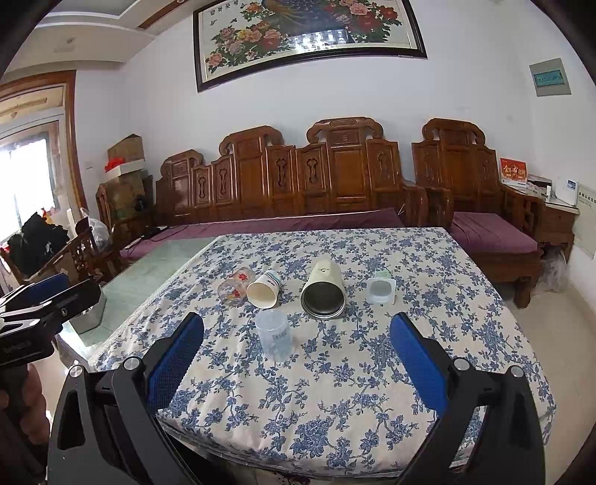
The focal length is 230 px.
| farther from viewpoint the spot at (182, 70) vs the spot at (315, 286) | The spot at (182, 70). |
| the spot at (152, 233) depth (from camera) | 5.5 ft. |
| straight-line distance the spot at (167, 174) to the spot at (152, 233) | 1.9 ft. |
